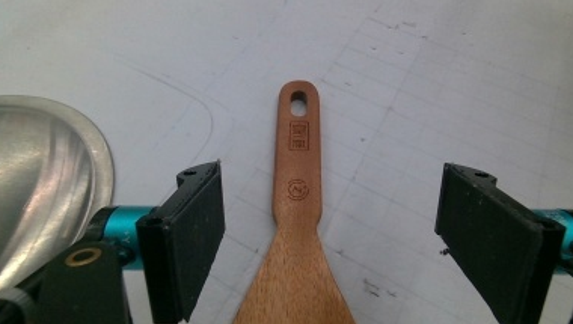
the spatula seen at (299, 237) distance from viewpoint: 15.3 cm.
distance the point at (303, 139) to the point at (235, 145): 3.9 cm.
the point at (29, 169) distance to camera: 16.9 cm.
